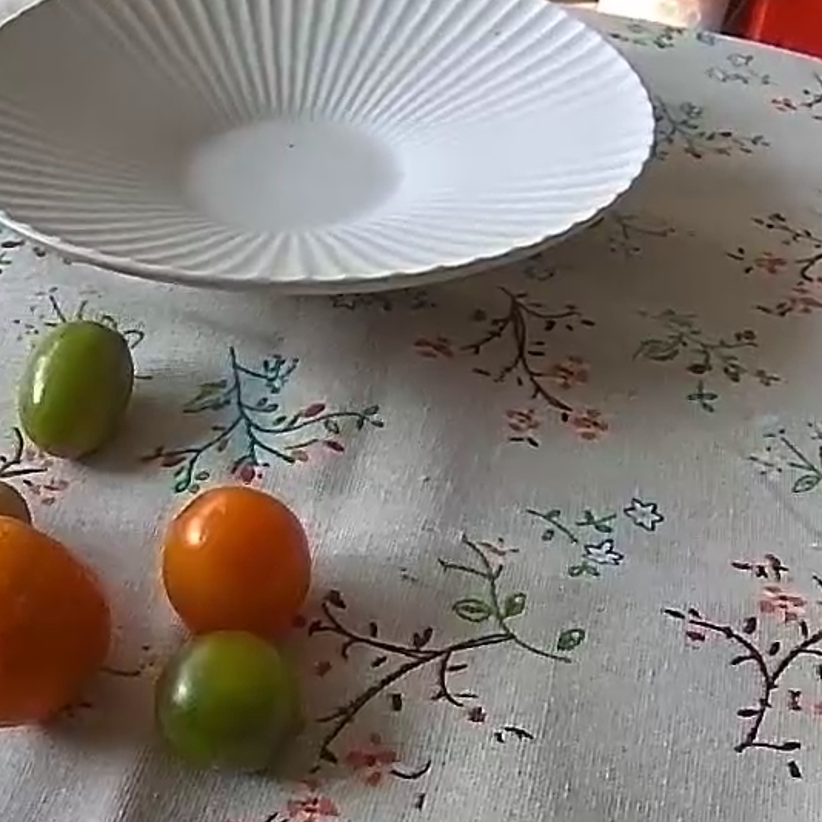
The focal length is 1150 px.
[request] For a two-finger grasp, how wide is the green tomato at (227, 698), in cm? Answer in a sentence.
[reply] The true width of the green tomato at (227, 698) is 3 cm.
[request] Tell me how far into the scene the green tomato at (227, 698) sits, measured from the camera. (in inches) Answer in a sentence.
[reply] The green tomato at (227, 698) lies at roughly 8 in from the camera.
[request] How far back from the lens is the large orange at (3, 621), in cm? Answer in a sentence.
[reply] The estimated depth of the large orange at (3, 621) from the camera is 19 cm.
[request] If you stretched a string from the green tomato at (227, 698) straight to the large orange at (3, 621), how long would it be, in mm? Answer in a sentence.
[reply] The direct distance between the green tomato at (227, 698) and the large orange at (3, 621) works out to 43 mm.
